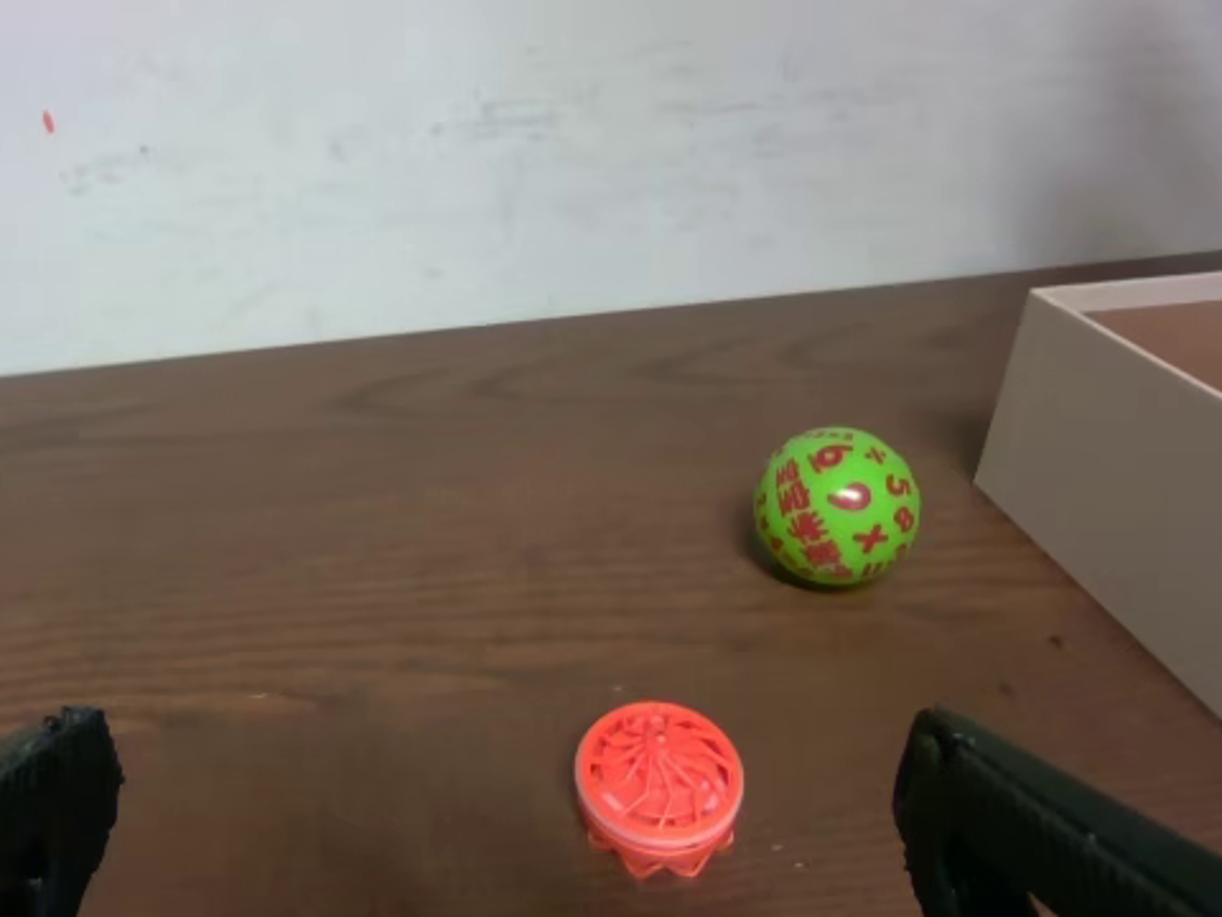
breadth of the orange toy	5 cm
